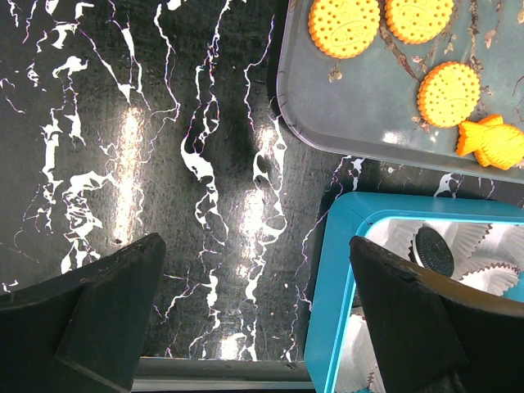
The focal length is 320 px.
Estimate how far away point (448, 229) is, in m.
0.281
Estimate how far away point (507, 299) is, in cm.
7.6
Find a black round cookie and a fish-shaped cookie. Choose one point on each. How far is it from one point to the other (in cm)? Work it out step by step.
Black round cookie: pixel (431, 253), depth ≈ 26.3 cm
Fish-shaped cookie: pixel (495, 142), depth ≈ 25.3 cm
Gap across the image ≈ 10.2 cm
Depth gap = 26.3 − 25.3 = 1.0 cm
Straight-line distance = √(gap across the image² + depth gap²) = √(10.2² + 1.0²) = 10.2 cm
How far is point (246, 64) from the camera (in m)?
0.224
